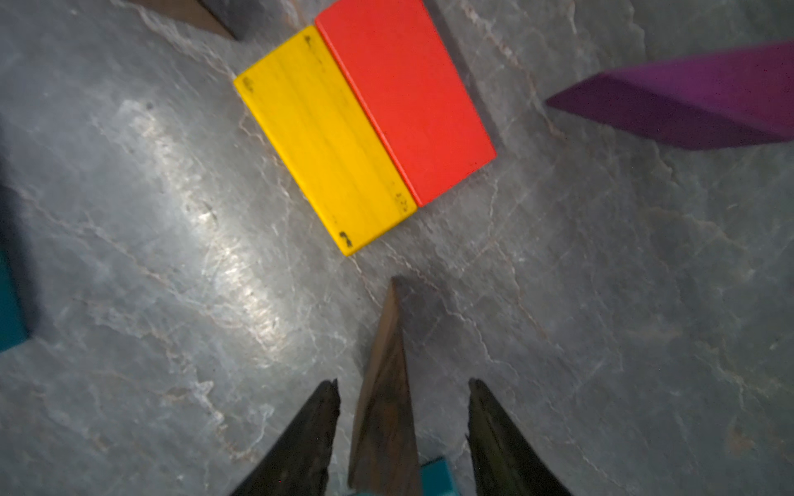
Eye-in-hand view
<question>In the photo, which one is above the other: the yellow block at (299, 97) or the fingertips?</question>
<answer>The yellow block at (299, 97)</answer>
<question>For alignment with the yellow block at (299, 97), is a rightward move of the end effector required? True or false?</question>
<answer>False</answer>
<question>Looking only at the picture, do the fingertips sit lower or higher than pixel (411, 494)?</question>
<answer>Higher</answer>
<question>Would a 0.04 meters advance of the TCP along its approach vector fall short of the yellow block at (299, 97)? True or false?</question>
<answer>False</answer>
